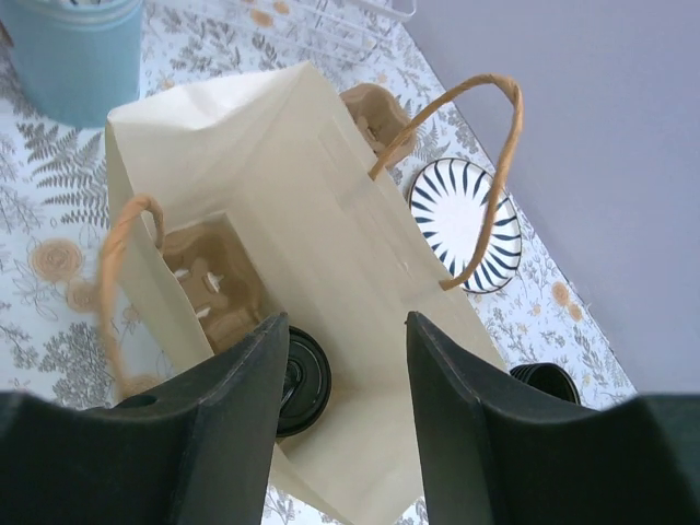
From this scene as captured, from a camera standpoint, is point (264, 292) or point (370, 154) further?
point (264, 292)

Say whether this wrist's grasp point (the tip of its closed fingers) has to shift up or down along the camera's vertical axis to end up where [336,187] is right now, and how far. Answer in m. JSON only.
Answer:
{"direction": "up", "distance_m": 0.068}

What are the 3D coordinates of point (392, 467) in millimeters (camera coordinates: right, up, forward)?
(23, -110, 236)

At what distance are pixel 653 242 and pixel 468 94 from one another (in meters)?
0.351

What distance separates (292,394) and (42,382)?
8.55 inches

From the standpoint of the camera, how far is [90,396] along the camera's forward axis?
0.373 metres

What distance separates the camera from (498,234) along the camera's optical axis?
643mm

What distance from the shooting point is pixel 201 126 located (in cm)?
21.9

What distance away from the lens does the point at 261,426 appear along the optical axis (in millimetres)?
104

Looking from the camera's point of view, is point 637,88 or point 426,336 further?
point 637,88

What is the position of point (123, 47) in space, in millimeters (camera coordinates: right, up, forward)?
(-193, 186, 360)

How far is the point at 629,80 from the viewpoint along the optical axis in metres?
0.529

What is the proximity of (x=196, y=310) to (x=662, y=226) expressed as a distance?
607 millimetres

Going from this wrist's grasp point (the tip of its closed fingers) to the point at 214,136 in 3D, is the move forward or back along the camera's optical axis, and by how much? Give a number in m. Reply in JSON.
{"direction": "forward", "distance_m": 0.087}

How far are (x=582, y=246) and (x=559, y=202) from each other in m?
0.080

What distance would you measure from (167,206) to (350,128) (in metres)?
0.159

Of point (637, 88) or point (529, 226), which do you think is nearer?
point (637, 88)

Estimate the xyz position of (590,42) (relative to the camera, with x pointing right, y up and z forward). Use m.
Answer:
(0.304, 0.286, 0.540)

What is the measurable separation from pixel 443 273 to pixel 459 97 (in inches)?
22.05

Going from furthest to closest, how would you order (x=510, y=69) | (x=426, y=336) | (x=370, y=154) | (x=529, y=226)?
(x=529, y=226) → (x=510, y=69) → (x=370, y=154) → (x=426, y=336)

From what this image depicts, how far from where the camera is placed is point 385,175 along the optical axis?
233 millimetres

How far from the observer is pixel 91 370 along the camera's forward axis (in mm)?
378

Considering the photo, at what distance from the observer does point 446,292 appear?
0.240 metres

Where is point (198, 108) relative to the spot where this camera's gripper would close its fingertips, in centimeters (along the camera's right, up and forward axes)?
(-7.3, 9.7, 6.0)

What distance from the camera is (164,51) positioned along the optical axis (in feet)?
1.603

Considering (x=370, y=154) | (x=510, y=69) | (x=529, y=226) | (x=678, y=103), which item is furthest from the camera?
(x=529, y=226)

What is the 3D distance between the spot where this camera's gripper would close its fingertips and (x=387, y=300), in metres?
0.137
